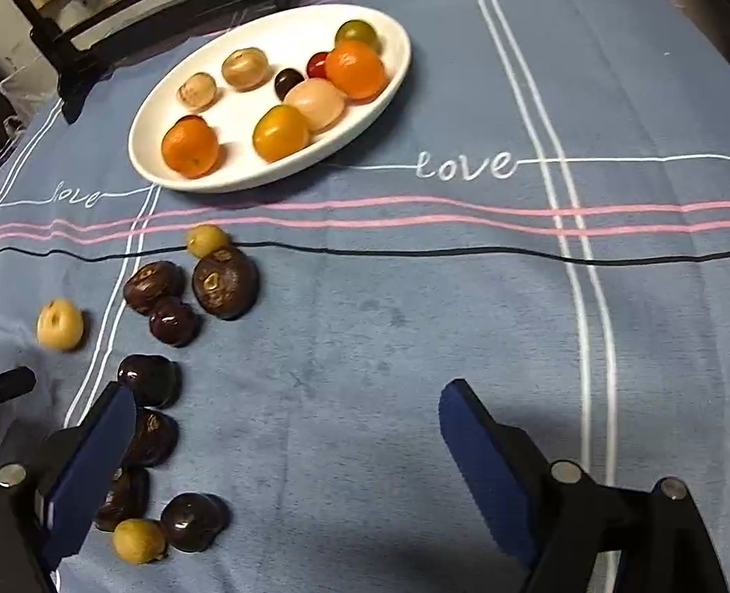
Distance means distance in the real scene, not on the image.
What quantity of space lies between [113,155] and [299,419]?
355 millimetres

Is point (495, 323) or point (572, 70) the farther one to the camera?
point (572, 70)

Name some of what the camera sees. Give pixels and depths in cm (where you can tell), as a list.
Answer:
- pale yellow round fruit (60, 324): 25.4 cm
- white oval plate (226, 171)
- small yellow-green fruit (208, 239): 25.8 cm

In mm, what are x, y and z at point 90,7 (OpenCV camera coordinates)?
(-826, -920, 907)

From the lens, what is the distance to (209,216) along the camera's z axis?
29.5cm

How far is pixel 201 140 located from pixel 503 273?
228 mm

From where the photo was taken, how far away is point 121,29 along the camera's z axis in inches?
17.19

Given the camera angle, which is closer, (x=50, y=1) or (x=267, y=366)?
(x=267, y=366)

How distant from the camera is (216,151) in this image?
29.5 centimetres

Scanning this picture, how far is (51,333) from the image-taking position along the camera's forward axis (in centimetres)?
25.1

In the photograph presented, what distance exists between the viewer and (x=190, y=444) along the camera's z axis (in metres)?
0.21

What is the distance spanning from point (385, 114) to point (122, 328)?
250 millimetres

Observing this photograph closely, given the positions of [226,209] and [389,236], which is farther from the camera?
[226,209]

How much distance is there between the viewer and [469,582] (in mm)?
154

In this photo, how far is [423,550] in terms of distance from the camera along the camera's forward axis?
16.6 centimetres

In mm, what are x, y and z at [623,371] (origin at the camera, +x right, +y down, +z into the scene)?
(127, 37, 178)

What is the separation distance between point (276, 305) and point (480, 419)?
0.562 feet

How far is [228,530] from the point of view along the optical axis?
18.6 centimetres
